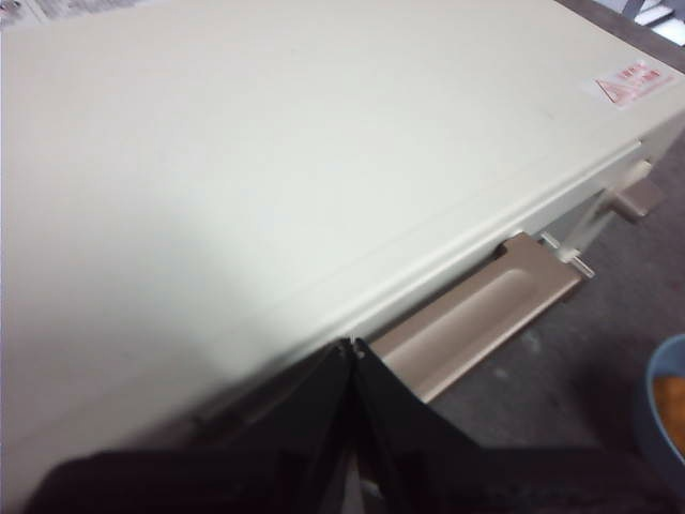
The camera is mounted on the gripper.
**Question:** what depth is the spot at pixel [181, 317] at
Use centimeters.
**Answer:** 12.8

**Question:** Distance from the spot at pixel [214, 288] to the spot at pixel [481, 440] (centimeters)?
**Answer:** 25.6

**Question:** So how far away from us is the spot at pixel [214, 288] in this picture (centimeters)?
**Answer:** 13.5

